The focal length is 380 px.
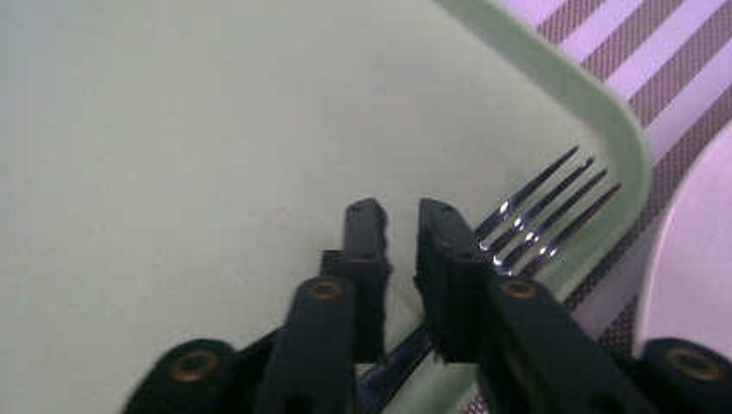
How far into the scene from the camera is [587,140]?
140 millimetres

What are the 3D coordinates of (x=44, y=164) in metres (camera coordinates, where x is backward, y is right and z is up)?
(-0.149, -0.128, 0.017)

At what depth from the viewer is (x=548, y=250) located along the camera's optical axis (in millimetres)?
131

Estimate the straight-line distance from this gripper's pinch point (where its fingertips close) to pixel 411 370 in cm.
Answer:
4.6

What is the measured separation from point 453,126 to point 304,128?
0.06 m

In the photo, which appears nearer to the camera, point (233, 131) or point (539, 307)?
point (539, 307)

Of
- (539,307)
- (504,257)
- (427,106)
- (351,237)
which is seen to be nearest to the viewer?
(539,307)

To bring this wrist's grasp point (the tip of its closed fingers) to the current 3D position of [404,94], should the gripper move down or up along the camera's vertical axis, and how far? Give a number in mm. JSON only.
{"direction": "up", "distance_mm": 52}

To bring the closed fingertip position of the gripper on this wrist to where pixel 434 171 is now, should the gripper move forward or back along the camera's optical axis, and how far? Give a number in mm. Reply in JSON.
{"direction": "forward", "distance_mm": 30}

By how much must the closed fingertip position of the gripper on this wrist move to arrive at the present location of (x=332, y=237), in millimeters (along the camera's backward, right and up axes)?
(-25, -21, -5)

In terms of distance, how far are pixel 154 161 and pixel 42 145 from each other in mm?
48

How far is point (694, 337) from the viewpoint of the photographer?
97 mm

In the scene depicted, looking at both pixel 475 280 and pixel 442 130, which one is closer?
pixel 475 280

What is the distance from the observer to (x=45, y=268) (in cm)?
13.8

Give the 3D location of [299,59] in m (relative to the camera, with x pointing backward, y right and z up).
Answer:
(-0.157, -0.028, 0.062)

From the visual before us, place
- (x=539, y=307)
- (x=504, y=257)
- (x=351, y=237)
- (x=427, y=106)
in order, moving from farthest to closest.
(x=427, y=106)
(x=504, y=257)
(x=351, y=237)
(x=539, y=307)

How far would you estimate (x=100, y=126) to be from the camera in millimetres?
152

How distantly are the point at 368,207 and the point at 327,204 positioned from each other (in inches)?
1.67

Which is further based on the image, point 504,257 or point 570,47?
point 570,47

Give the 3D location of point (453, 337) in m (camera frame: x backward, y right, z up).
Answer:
(-0.078, 0.018, -0.027)

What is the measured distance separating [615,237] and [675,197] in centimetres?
2.6

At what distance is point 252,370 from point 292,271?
73 millimetres

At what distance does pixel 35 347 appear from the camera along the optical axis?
13.1 cm

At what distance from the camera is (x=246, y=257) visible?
0.14 meters

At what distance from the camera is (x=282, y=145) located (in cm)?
14.8

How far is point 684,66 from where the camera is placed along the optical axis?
0.15 m

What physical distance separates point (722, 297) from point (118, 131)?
0.21 meters
